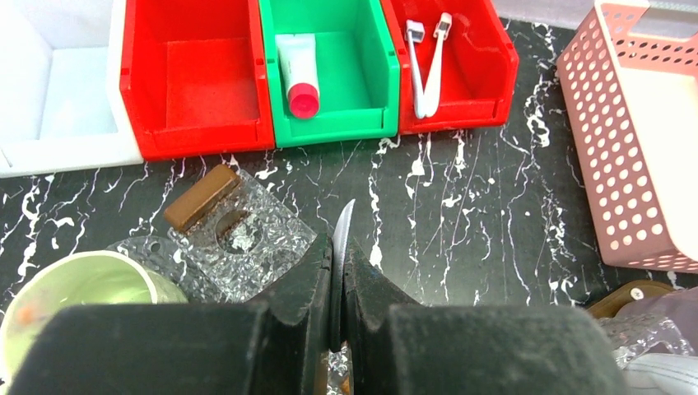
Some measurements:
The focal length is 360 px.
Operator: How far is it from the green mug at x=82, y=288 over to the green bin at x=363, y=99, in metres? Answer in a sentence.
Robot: The estimated distance from the green bin at x=363, y=99 to the green mug at x=82, y=288 is 0.31 m.
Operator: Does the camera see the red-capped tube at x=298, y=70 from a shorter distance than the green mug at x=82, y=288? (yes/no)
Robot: no
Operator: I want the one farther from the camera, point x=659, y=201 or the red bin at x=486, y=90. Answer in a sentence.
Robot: Measured from the camera, the farther of point x=659, y=201 and the red bin at x=486, y=90 is the red bin at x=486, y=90.
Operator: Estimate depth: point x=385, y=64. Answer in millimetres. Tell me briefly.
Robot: From the lens, point x=385, y=64 is about 333 mm away.
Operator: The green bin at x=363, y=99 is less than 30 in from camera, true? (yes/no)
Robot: yes
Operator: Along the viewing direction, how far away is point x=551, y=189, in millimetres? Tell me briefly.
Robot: Looking through the camera, point x=551, y=189 is about 379 mm away.
